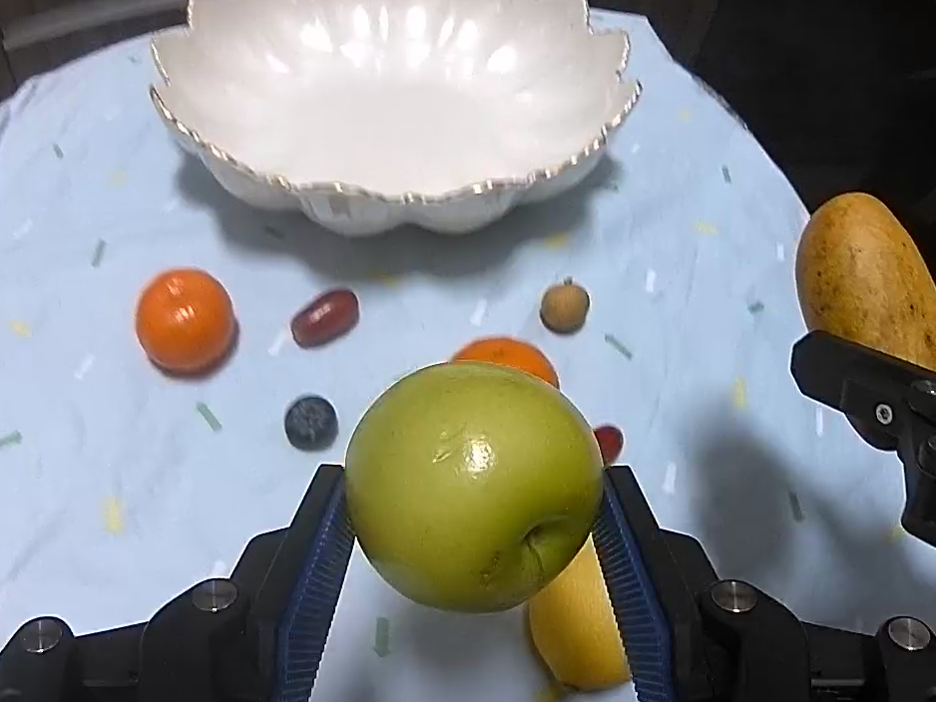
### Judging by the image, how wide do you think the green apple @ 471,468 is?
approximately 4 centimetres

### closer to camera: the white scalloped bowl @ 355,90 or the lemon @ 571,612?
the lemon

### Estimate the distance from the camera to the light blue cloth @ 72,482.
approximately 21 centimetres

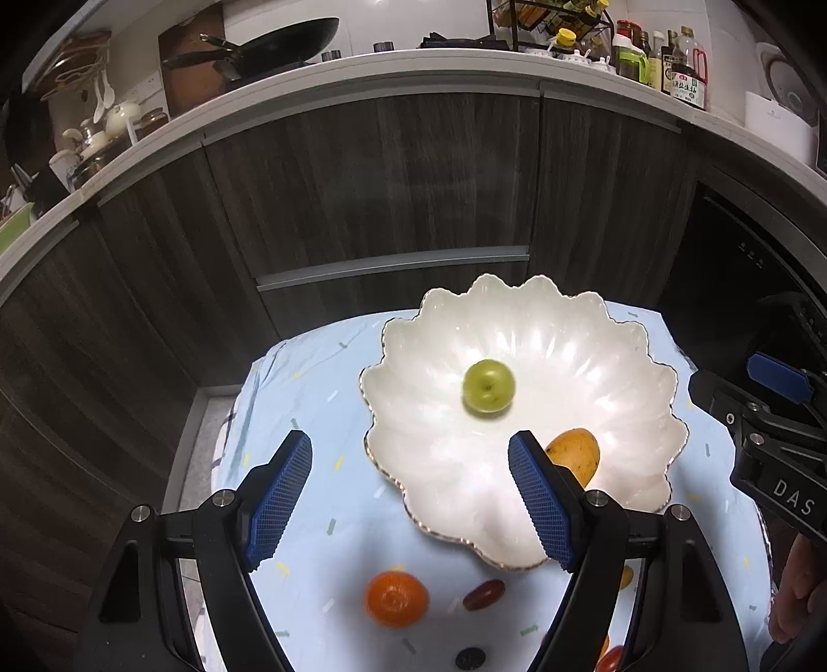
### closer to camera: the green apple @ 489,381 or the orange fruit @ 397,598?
the orange fruit

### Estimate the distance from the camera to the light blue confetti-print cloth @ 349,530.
approximately 23 centimetres

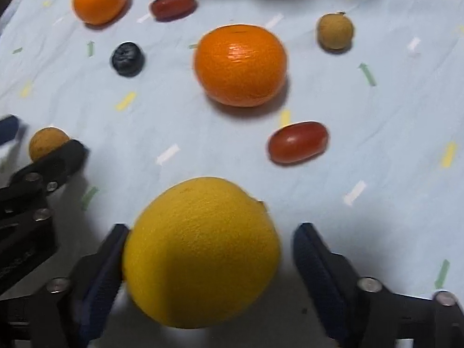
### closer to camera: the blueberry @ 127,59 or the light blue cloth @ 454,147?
the light blue cloth

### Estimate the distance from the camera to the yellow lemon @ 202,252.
approximately 8 centimetres

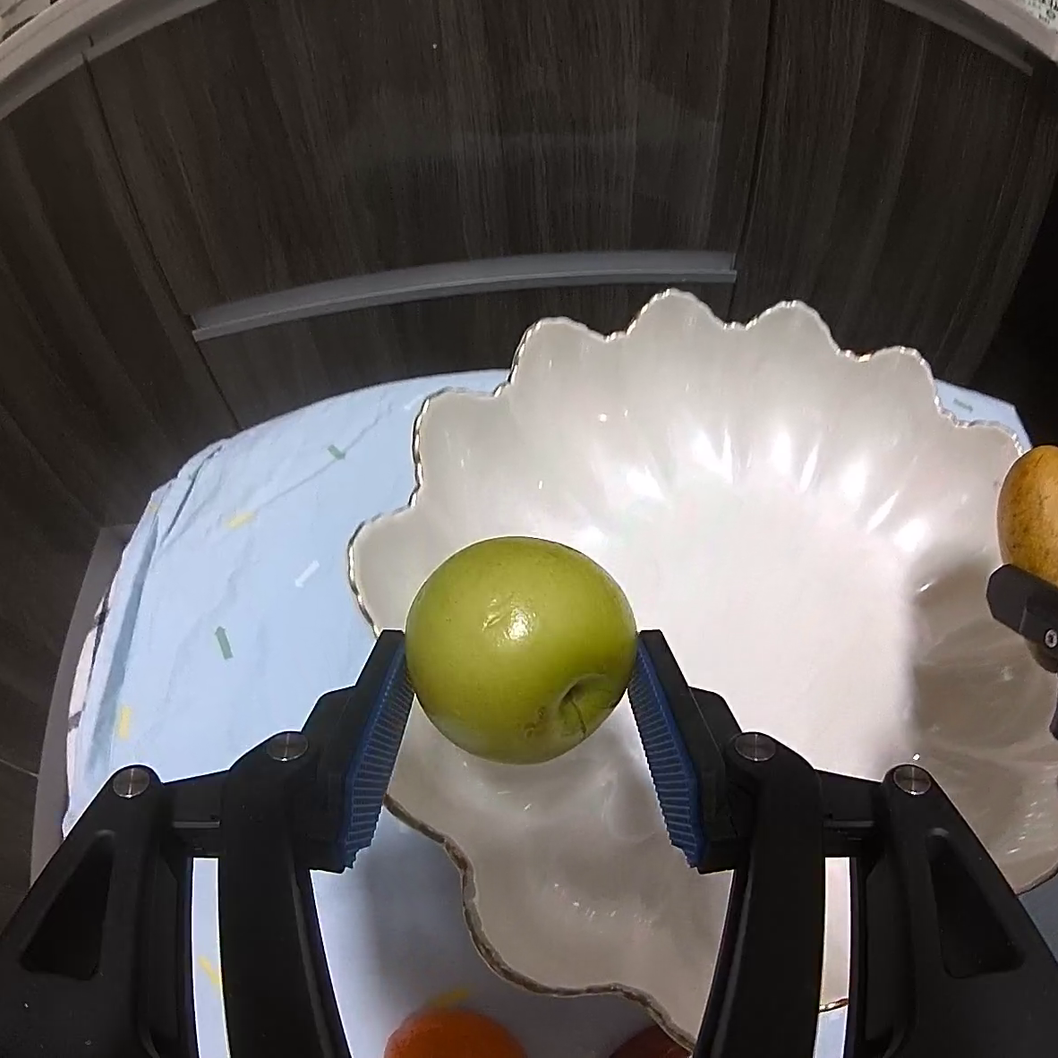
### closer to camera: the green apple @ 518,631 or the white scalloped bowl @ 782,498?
the green apple

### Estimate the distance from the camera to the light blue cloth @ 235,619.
approximately 22 centimetres

